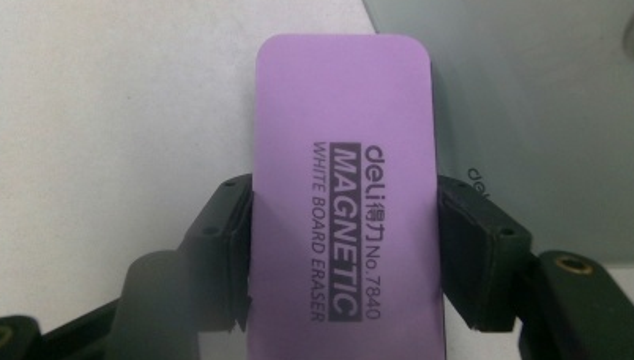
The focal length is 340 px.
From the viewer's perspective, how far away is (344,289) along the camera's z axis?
0.078 meters

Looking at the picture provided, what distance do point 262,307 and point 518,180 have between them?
0.077 metres

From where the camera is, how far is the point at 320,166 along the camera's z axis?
0.081 metres

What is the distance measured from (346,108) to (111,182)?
0.088m

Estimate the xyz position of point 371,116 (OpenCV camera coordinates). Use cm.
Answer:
(1.3, -1.5, 8.0)

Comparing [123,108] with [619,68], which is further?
[123,108]

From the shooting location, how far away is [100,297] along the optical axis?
4.41 inches

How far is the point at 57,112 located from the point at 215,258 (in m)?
0.098

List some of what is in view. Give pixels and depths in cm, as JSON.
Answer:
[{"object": "eraser", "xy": [343, 147], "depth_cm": 8.4}]

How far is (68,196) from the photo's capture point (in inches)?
4.55

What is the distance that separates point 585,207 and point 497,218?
31 millimetres

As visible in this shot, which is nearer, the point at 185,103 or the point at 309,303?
the point at 309,303

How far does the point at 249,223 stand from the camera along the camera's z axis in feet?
0.256

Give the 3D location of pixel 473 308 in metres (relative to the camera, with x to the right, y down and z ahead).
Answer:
(0.033, 0.027, 0.072)

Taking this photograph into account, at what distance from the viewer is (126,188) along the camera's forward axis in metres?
0.117

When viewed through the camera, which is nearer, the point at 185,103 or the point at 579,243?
the point at 579,243

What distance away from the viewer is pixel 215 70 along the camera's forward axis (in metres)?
0.124

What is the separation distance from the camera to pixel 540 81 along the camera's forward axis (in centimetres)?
8.5
